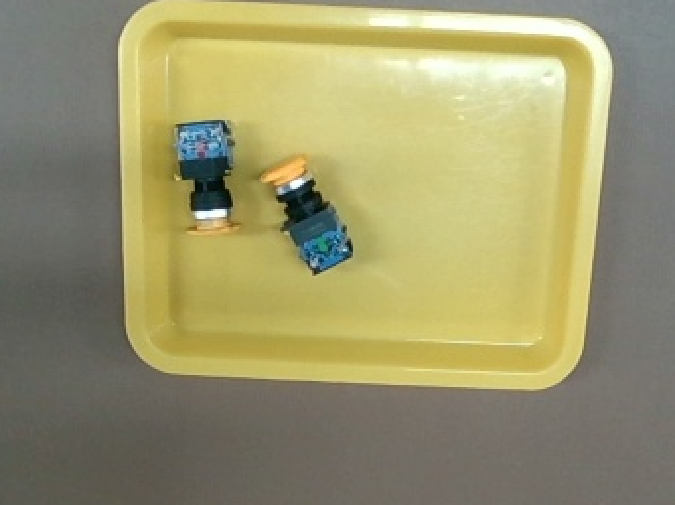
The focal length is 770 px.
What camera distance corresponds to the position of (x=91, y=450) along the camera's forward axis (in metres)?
0.62

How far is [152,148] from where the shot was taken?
0.55 metres

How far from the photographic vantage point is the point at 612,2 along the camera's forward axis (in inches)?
20.21

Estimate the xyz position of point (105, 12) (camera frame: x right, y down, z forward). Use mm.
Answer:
(-162, -168, 545)

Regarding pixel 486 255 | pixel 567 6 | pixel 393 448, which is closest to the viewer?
pixel 567 6

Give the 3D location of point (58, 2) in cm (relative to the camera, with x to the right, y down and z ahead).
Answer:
(-19.5, -17.5, 54.6)

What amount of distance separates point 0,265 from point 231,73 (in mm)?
229

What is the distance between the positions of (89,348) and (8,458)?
11.9 cm

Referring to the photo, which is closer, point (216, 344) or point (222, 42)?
point (222, 42)

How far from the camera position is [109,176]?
1.874 feet

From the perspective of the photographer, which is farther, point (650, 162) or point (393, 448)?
point (393, 448)

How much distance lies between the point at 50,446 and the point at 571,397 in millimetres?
412

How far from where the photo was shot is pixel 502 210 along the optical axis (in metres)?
0.55

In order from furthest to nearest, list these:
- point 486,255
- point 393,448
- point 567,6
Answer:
1. point 393,448
2. point 486,255
3. point 567,6

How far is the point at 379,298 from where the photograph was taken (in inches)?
22.64

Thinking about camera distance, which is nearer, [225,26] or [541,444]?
[225,26]

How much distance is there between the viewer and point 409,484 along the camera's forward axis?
1.981 feet

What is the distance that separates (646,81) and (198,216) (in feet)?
1.08

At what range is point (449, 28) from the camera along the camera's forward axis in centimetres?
50.6

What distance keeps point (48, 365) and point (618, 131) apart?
1.523 feet

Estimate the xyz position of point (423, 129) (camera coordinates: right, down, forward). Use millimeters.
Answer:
(62, -88, 544)

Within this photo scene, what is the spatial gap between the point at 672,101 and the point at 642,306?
15.2 cm

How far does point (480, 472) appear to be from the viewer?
0.60 metres
